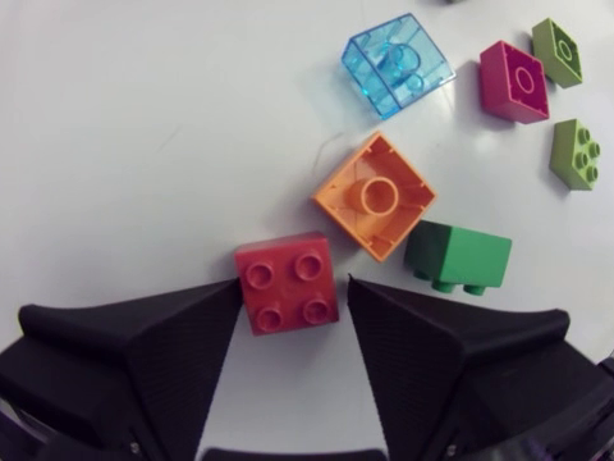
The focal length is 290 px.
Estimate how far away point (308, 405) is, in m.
0.12
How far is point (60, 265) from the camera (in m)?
0.11
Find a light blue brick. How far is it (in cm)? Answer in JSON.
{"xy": [399, 63], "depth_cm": 9.1}
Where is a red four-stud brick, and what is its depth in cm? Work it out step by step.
Pixel: (285, 284)
Endpoints: (242, 292), (333, 275)
Span in the image = √((333 - 242)² + (292 - 275)²) = 93 px
True span ≈ 3.1 cm
Distance from the camera = focal length × true span / span in the image = 290 × 3.1 / 93 = 9.7 cm
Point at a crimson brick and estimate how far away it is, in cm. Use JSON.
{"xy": [512, 78], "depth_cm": 9.5}
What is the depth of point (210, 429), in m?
0.12
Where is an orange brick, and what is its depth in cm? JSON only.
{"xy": [372, 194], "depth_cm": 9.8}
